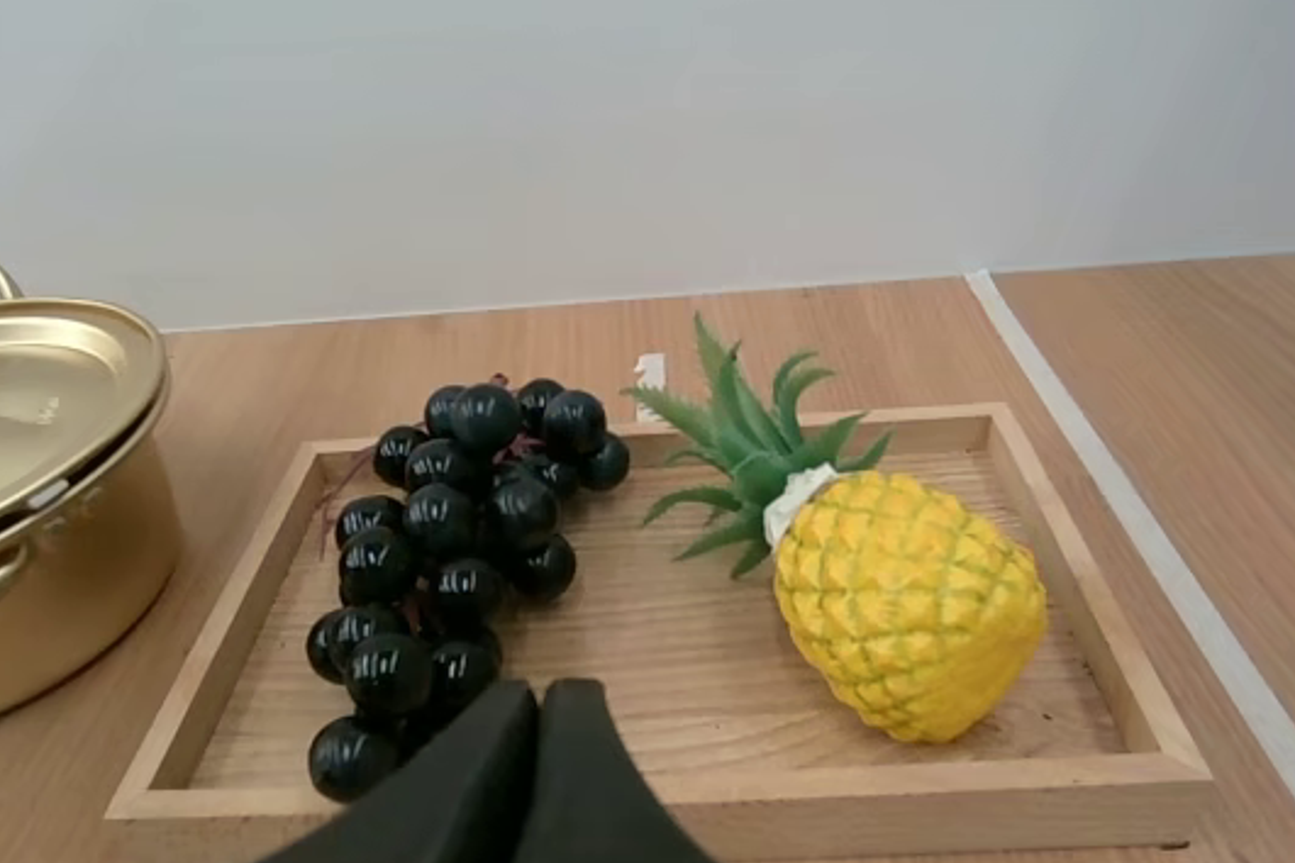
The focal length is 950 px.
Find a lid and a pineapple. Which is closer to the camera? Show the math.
Lid: at (28, 383), depth ~ 31.1 cm
Pineapple: at (906, 596), depth ~ 21.8 cm
Comparison: 21.8 < 31.1
Closer: pineapple
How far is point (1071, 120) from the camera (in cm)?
43.3
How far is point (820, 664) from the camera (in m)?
0.24
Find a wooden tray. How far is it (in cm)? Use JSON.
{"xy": [1086, 759], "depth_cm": 22.1}
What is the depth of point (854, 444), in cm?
34.3
